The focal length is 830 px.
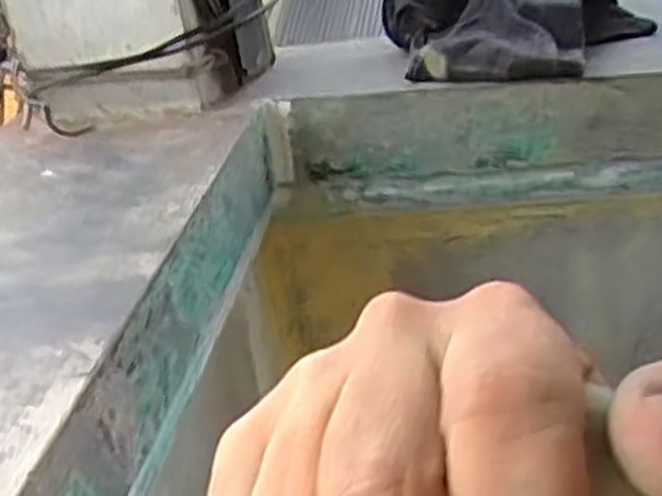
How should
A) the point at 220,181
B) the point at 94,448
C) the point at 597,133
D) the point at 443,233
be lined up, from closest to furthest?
the point at 94,448
the point at 220,181
the point at 597,133
the point at 443,233

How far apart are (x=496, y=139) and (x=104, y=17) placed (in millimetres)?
329

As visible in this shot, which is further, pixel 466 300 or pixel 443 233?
pixel 443 233

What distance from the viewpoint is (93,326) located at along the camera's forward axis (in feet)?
1.293

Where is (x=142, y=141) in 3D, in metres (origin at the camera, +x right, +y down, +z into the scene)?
(-0.141, -0.080, 0.641)

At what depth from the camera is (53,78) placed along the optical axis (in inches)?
27.12

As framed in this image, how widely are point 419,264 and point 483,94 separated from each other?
0.619ft

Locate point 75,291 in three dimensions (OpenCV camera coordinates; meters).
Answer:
(-0.128, 0.022, 0.427)

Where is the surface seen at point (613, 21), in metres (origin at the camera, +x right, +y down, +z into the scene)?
(0.274, -0.220, 0.800)

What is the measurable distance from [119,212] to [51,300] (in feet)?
0.357

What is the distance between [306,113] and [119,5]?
6.52 inches

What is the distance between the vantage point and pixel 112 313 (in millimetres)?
405

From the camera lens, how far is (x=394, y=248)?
789 mm

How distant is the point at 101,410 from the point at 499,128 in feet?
1.468

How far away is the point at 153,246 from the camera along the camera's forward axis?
18.32 inches

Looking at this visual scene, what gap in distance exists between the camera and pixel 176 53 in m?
0.661

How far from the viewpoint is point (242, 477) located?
0.155 metres

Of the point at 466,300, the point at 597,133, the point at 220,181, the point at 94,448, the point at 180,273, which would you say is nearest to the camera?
the point at 466,300

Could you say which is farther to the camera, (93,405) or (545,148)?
(545,148)

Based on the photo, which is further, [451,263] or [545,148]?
[451,263]

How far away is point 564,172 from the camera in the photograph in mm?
719

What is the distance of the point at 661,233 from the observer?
771 mm
